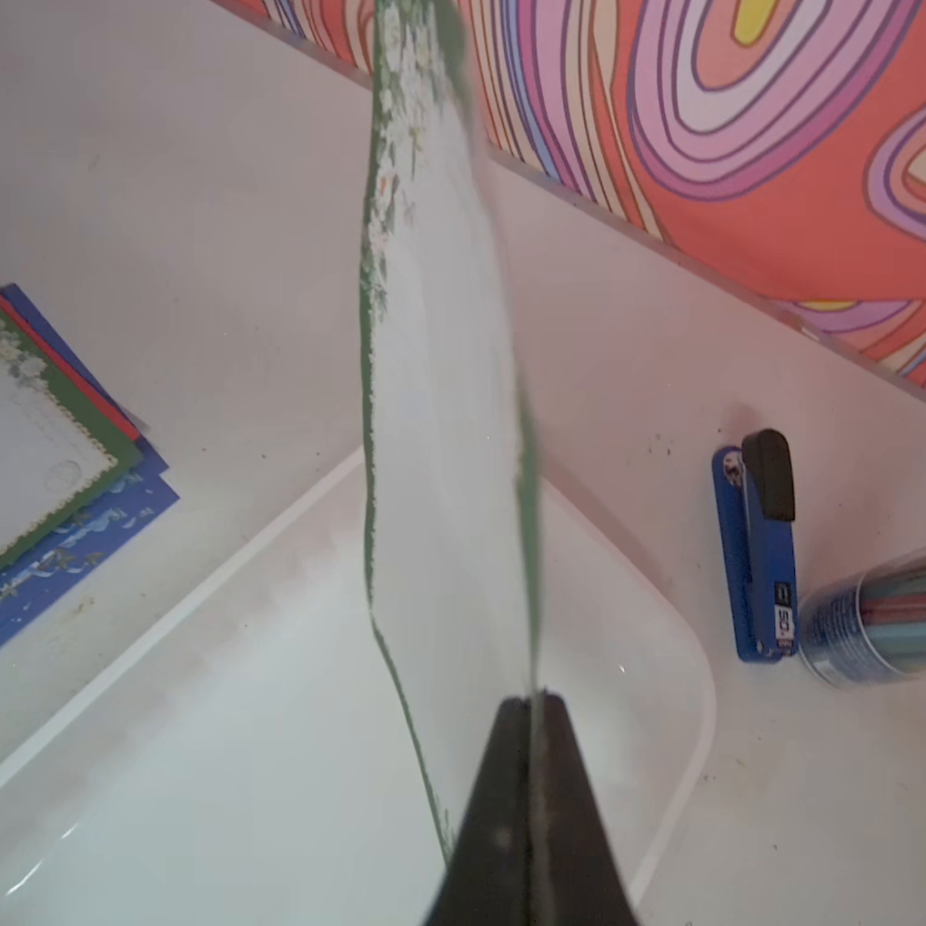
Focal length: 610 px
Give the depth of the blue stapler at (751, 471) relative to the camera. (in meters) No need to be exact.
0.46 m
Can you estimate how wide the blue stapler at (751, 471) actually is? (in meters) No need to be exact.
0.05 m
